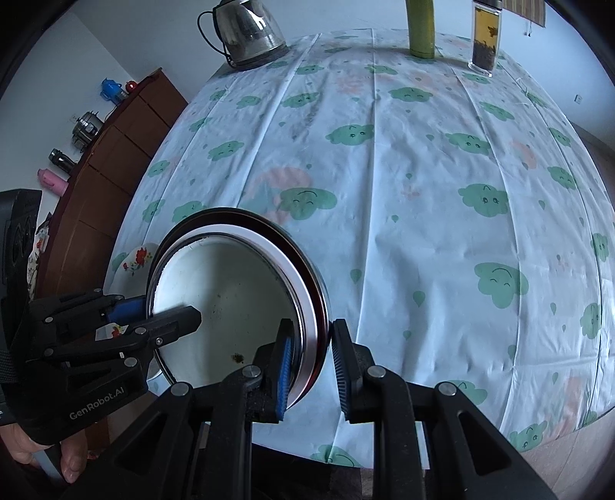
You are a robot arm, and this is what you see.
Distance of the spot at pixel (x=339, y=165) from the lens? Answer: approximately 26.5 cm
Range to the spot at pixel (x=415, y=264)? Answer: approximately 20.8 cm
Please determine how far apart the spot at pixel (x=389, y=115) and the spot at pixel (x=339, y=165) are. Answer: approximately 12.2 cm
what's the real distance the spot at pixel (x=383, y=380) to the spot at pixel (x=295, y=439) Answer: approximately 17.5 cm
